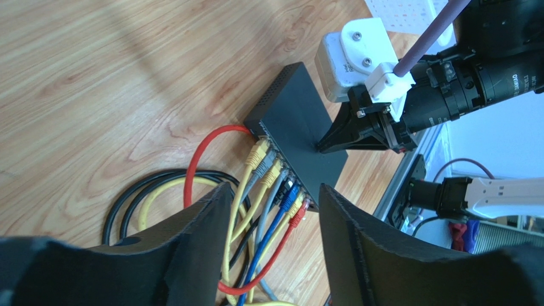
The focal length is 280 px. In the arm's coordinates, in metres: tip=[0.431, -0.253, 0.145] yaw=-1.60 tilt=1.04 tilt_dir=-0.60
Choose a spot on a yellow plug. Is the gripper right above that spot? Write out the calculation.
Yellow plug: pixel (259, 149)
Going straight down, the gripper lands at: (188, 171)
Error right in the picture: about 0.075 m
Error up in the picture: about 0.017 m
Picture right, in the arm's axes = (cos(yaw), sin(yaw)) = (cos(-1.60), sin(-1.60)) = (-0.029, -1.000)
Picture up, in the arm's axes = (-sin(yaw), cos(yaw)) = (1.000, -0.029)
Move = error right * picture right + error up * picture up = 0.075 * (-0.029, -1.000) + 0.017 * (1.000, -0.029) = (0.015, -0.075) m
Goal = tip + move = (0.431, -0.253) + (0.015, -0.075) = (0.446, -0.328) m
Length of the move = sqrt(0.015^2 + (-0.075)^2) = 0.076 m
Lined up (within 0.02 m)? 0.076 >= 0.02, so no
